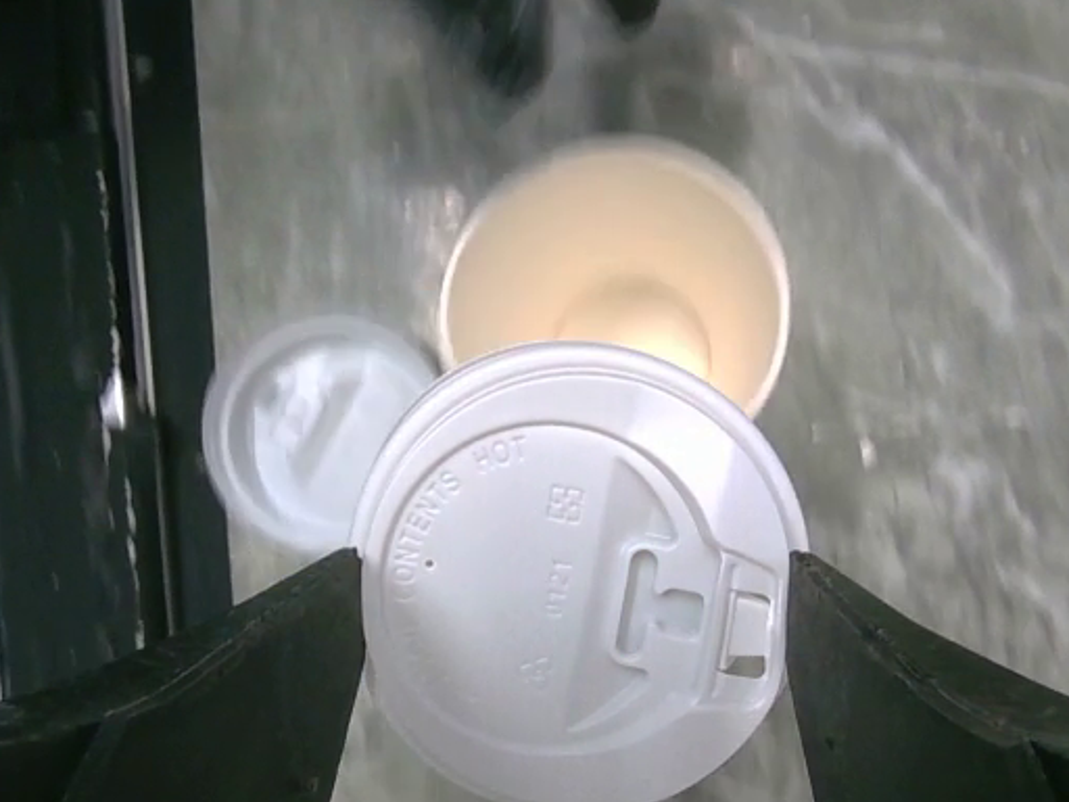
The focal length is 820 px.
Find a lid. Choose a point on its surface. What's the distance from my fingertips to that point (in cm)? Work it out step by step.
Where the fingertips would meet: at (572, 571), depth ~ 14.9 cm
Lid: at (579, 527), depth ~ 14.1 cm
Forward = object depth - fingertip depth = 14.1 - 14.9 = -0.8 cm
Right of the fingertips ~ 0.1 cm
Down from the fingertips ~ -0.9 cm
Distance = sqrt(forward**2 + right**2 + down**2) = sqrt((-0.8)**2 + 0.1**2 + (-0.9)**2) = 1.2 cm
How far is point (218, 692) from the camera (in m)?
0.09
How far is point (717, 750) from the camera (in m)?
0.14
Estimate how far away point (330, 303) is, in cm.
32.7
